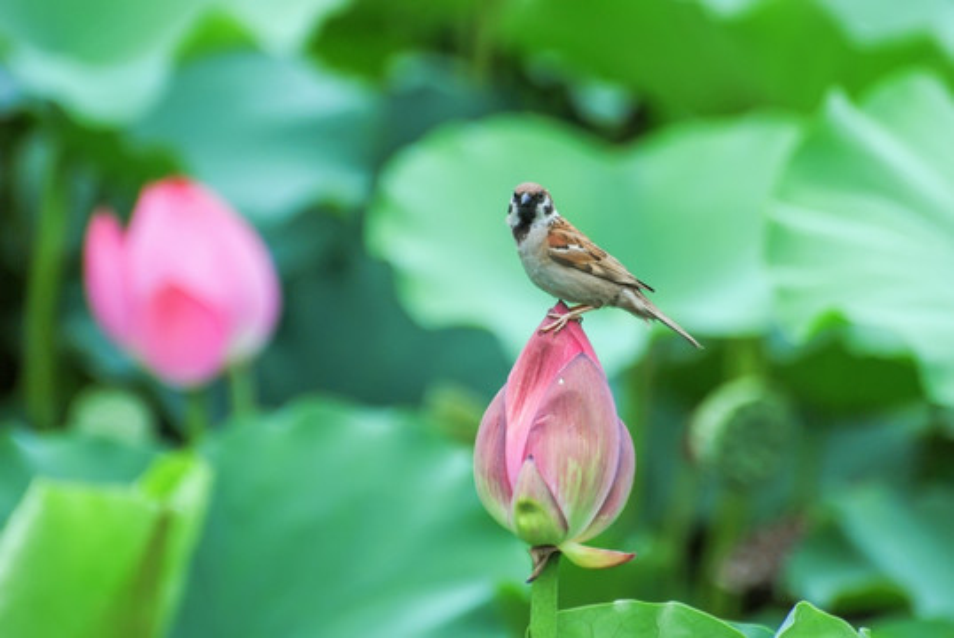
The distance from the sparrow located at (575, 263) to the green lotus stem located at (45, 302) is 4.3ft.
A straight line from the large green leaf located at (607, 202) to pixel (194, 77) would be 1.9ft long.
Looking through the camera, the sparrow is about 4.3ft away.
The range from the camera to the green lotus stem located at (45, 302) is 8.2ft.
